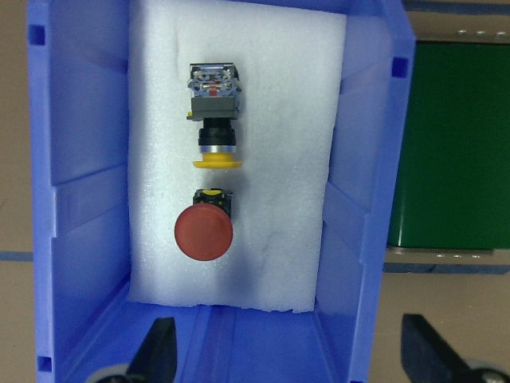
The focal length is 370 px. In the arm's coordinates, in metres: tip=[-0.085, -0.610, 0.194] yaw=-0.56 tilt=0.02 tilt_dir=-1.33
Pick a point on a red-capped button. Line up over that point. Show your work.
Red-capped button: pixel (204, 233)
Spot straight below the gripper: (269, 235)
Error right in the image ≈ -0.045 m
Error up in the image ≈ 0.021 m
Image right, in the arm's axes = (cos(yaw), sin(yaw)) = (cos(-0.56), sin(-0.56)) = (0.847, -0.531)
Image up, in the arm's axes = (-sin(yaw), cos(yaw)) = (0.531, 0.847)
Move = error right × image right + error up × image up = -0.045 × (0.847, -0.531) + 0.021 × (0.531, 0.847) = (-0.027, 0.042) m
Goal = tip + move = (-0.085, -0.610) + (-0.027, 0.042) = (-0.112, -0.568) m
Length of the move = √((-0.027)² + 0.042²) = 0.050 m
Lined up to begin with (within 0.02 m)? 0.050 ≥ 0.02, so no
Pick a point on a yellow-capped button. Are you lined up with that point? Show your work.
Yellow-capped button: pixel (217, 161)
Spot straight below the gripper: (269, 235)
Error right in the image ≈ -0.040 m
Error up in the image ≈ 0.066 m
Image right, in the arm's axes = (cos(yaw), sin(yaw)) = (cos(-0.56), sin(-0.56)) = (0.847, -0.531)
Image up, in the arm's axes = (-sin(yaw), cos(yaw)) = (0.531, 0.847)
Move = error right × image right + error up × image up = -0.040 × (0.847, -0.531) + 0.066 × (0.531, 0.847) = (0.001, 0.077) m
Goal = tip + move = (-0.085, -0.610) + (0.001, 0.077) = (-0.084, -0.533) m
Length of the move = √(0.001² + 0.077²) = 0.077 m
Lined up (within 0.02 m)? 0.077 ≥ 0.02, so no
